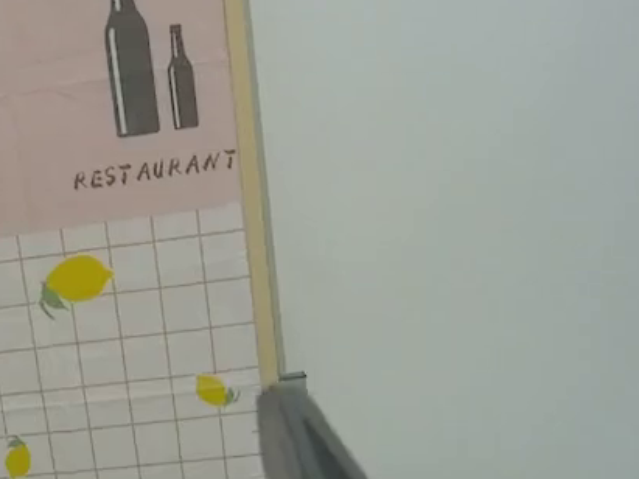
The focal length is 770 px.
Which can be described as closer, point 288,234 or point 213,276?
point 213,276

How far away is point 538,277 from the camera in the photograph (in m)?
1.070

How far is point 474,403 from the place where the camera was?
1070mm

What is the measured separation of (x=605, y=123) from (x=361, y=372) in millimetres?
406

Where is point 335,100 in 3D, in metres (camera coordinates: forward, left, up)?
(1.003, -0.015, 0.166)

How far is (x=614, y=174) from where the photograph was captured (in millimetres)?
1075

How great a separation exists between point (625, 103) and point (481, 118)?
16.5cm

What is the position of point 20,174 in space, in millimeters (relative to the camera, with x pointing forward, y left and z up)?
(779, 305, 73)

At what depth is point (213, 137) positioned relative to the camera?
81.4 cm

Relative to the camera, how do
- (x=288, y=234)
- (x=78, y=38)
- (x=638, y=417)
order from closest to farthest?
(x=78, y=38) → (x=288, y=234) → (x=638, y=417)

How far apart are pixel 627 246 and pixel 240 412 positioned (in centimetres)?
53.3

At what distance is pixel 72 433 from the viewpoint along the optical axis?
0.808 meters

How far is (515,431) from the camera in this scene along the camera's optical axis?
108.3 cm

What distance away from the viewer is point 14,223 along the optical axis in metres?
0.781

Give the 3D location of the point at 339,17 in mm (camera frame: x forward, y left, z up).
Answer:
(994, -19, 260)

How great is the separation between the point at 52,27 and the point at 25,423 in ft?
1.403

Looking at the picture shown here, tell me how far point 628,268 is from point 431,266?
23.4cm

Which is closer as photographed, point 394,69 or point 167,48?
point 167,48

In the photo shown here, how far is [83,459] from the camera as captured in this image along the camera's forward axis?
81.2cm

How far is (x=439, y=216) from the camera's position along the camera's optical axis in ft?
3.410

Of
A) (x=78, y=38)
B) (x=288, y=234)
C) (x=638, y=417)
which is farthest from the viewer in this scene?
(x=638, y=417)

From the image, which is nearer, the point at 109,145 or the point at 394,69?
the point at 109,145

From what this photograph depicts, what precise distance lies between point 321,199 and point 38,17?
0.411 m
